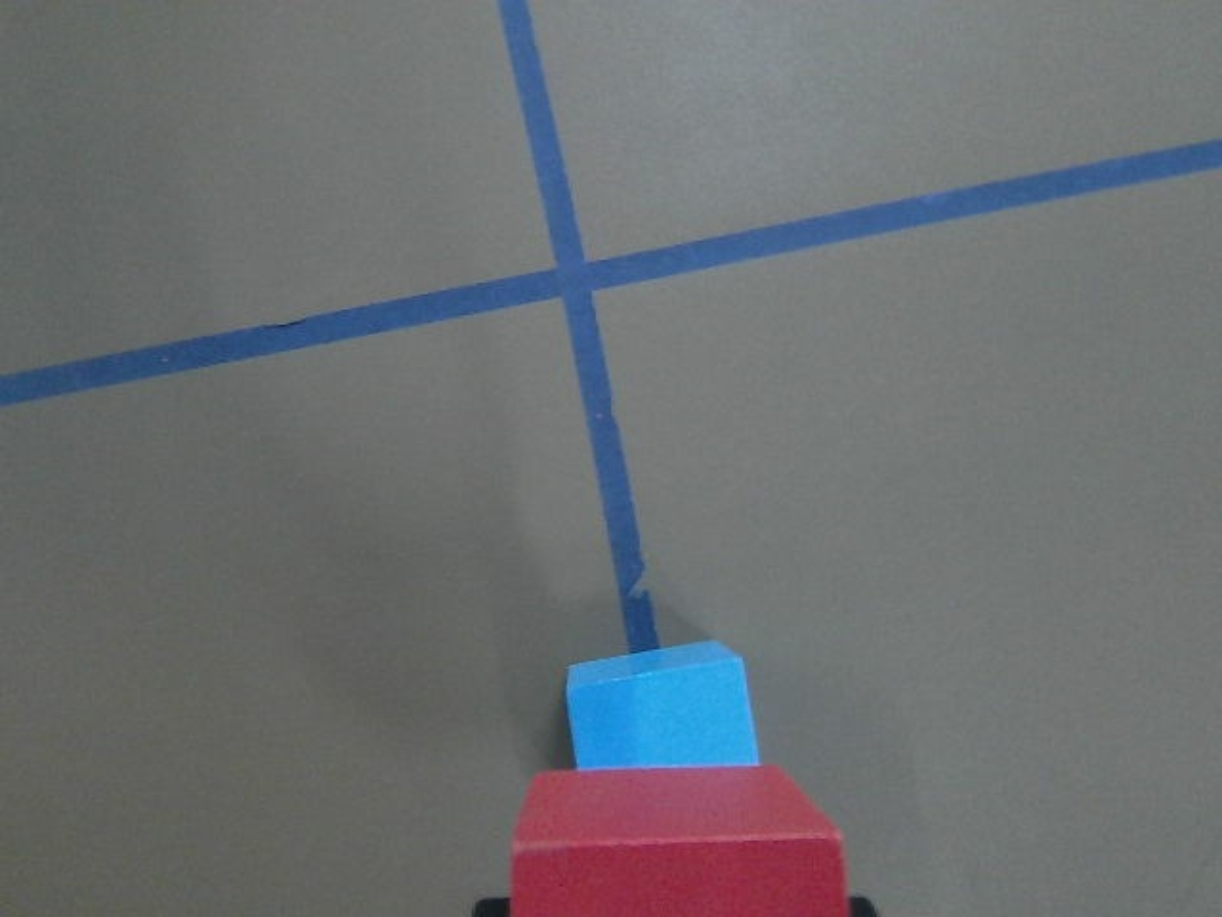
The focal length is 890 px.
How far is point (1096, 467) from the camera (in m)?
0.297
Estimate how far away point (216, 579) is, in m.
0.287
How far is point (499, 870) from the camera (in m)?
0.281
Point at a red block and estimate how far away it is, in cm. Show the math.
Location: (642, 841)
Opposite edges: (514, 841), (841, 841)
Size in the image = 841 − 514 = 327 px
Actual size ≈ 5.2 cm
Distance from the camera = focal length × actual size / size in the image = 890 × 5.2 / 327 = 14.2 cm
